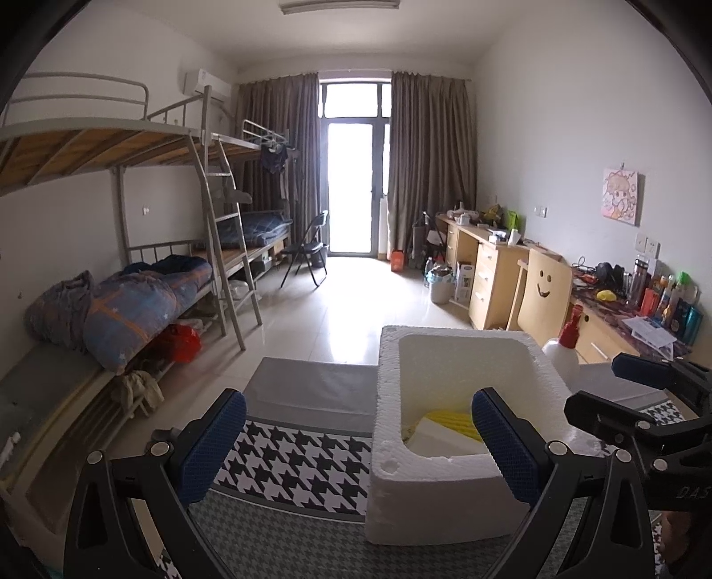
The spot at pixel (493, 148) appears at a camera distance of 2.51 m.
The spot at pixel (166, 165) appears at a camera distance of 2.00 m.
The spot at pixel (237, 249) appears at a camera distance of 2.38 m.
The spot at pixel (285, 103) appears at a camera distance of 2.85 m.
The spot at pixel (442, 169) appears at a camera distance of 3.20 m.
The spot at pixel (318, 108) appears at a camera distance of 2.91 m.
A straight line from the spot at pixel (166, 165) to the spot at pixel (285, 103) would be 1.85 m long.
From the viewpoint of this photo, the spot at pixel (296, 528) is 0.22 m away.
